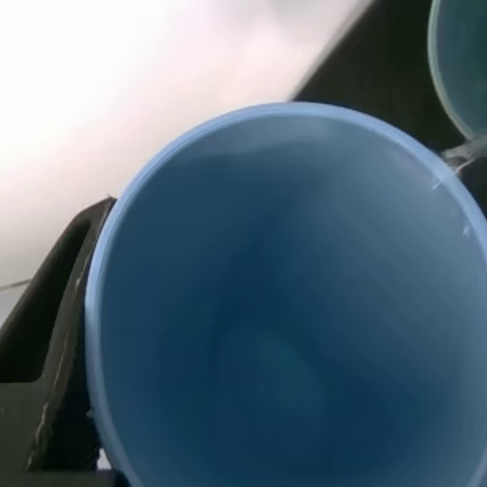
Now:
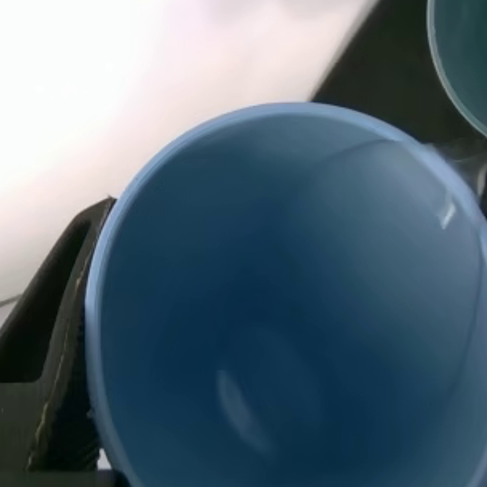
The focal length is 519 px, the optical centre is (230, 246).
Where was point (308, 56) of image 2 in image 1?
[281, 73]
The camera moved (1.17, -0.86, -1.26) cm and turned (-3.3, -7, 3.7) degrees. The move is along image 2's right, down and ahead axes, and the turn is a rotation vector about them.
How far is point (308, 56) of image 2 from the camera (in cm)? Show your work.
Match in image 1: (281, 73)
Lens distortion: small
Corrected for the turn = (281, 73) rotated by (3.3, 7, -3.7) degrees = (335, 30)
Disparity in x = 335 − 308 = 27 px
Pixels from centre = 335 − 230 = 105 px
Depth = (focal length × move right − pixels from centre × move ahead) ÷ disparity = (519 × 1.17 − 105 × (-1.26)) ÷ 27 = (607.23 − (-132.3)) ÷ 27 = 739.53 ÷ 27 = 27.4 cm
